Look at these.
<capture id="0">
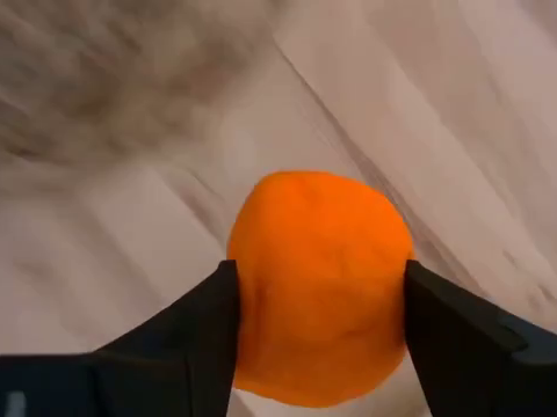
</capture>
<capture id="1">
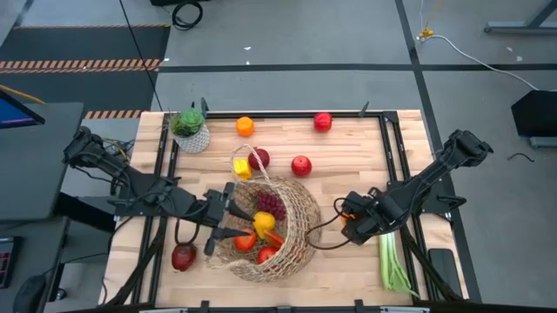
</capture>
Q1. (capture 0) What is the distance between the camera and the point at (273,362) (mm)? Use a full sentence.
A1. The z-distance from the camera to the point at (273,362) is 91 millimeters.

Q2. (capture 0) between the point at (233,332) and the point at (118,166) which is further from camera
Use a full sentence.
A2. Measured from the camera, the farther of the point at (233,332) and the point at (118,166) is the point at (118,166).

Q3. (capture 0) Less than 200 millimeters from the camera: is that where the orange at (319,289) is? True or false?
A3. True.

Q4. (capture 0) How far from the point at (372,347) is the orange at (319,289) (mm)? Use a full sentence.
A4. The distance separating the orange at (319,289) and the point at (372,347) is roughly 21 millimeters.

